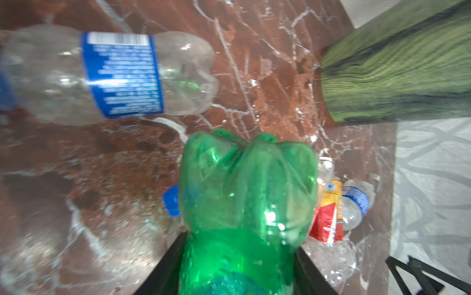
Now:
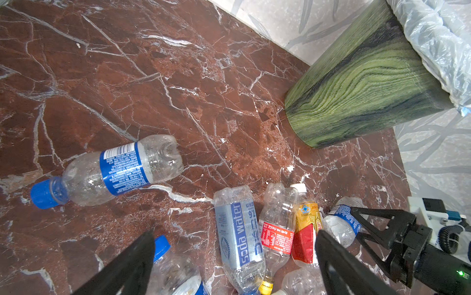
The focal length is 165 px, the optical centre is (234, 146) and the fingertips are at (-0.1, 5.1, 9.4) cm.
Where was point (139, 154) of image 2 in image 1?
[155, 54]
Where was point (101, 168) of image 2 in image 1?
[84, 58]
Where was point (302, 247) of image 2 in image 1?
[318, 225]
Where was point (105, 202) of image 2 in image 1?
[86, 124]
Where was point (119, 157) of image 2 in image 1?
[120, 49]
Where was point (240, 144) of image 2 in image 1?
[270, 94]
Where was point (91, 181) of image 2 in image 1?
[63, 79]
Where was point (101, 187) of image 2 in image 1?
[83, 96]
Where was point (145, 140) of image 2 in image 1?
[169, 36]
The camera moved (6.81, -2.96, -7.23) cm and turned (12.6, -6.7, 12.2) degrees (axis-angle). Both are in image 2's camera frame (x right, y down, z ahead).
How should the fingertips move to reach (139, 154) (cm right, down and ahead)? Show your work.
Same point in image 1: (155, 54)
Lens distortion: small, but non-square pixels can throw off triangulation
Estimated depth ≈ 20.2 cm
Right of the camera ≈ -11.7 cm
Down from the camera ≈ 0.8 cm
From the fingertips = (right, down, depth) - fingertips = (-11.7, 0.8, 20.2) - (-0.1, 5.1, 9.4) = (-11.6, -4.3, 10.8) cm
Would the fingertips close on that exact spot? no
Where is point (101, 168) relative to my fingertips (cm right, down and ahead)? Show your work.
Same point in image 1: (84, 58)
Lens distortion: small, but non-square pixels can throw off triangulation
Estimated depth ≈ 18.8 cm
Right of the camera ≈ -15.2 cm
Down from the camera ≈ 2.3 cm
From the fingertips = (right, down, depth) - fingertips = (-15.2, 2.3, 18.8) - (-0.1, 5.1, 9.4) = (-15.1, -2.8, 9.4) cm
Would the fingertips close on that exact spot? no
